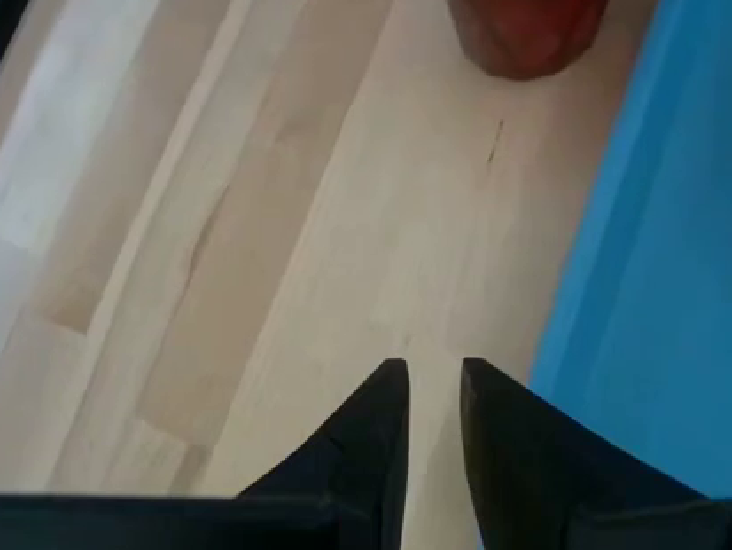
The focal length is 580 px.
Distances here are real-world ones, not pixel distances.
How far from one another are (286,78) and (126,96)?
110mm

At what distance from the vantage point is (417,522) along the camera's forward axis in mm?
250

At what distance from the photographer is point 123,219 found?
336mm

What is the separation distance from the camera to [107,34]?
1.211 ft

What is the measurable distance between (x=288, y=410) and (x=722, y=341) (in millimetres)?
197

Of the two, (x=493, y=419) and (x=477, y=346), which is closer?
(x=493, y=419)

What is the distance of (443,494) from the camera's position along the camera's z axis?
0.249 metres

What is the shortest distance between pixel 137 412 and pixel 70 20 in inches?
10.27

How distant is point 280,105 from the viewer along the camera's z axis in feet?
1.040

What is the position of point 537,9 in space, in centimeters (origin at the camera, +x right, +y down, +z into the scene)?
(7.2, -11.0, 23.9)

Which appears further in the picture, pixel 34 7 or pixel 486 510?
pixel 34 7

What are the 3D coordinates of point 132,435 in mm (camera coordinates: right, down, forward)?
(-123, 84, 300)

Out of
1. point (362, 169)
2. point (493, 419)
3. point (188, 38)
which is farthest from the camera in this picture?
point (188, 38)

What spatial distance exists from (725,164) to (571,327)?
0.102m

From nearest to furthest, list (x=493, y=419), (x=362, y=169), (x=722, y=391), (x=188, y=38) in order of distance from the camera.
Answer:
(x=493, y=419) < (x=722, y=391) < (x=362, y=169) < (x=188, y=38)

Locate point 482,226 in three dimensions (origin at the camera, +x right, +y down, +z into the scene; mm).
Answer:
(56, -23, 272)

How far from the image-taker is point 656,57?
0.258m

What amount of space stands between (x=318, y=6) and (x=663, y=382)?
263 mm

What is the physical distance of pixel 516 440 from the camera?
7.4 cm

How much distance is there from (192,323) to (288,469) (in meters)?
0.257

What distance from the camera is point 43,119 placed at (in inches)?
14.31

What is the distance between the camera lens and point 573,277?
248 millimetres

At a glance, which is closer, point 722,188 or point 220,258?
point 722,188
